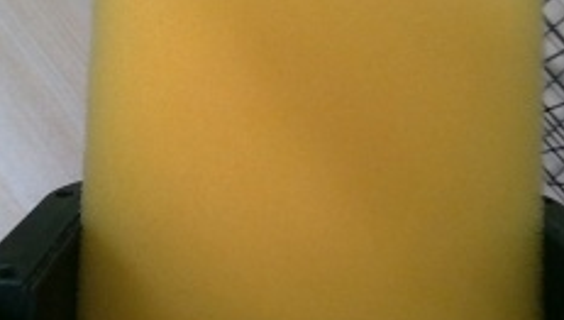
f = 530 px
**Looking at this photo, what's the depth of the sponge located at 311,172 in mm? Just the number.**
75

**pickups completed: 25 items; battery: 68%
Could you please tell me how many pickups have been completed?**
25 items

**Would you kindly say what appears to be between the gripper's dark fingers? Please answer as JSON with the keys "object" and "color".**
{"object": "sponge", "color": "yellow"}

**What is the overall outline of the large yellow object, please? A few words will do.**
Roughly rectangular, with straight sides

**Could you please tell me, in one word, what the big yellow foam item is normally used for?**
Cleaning

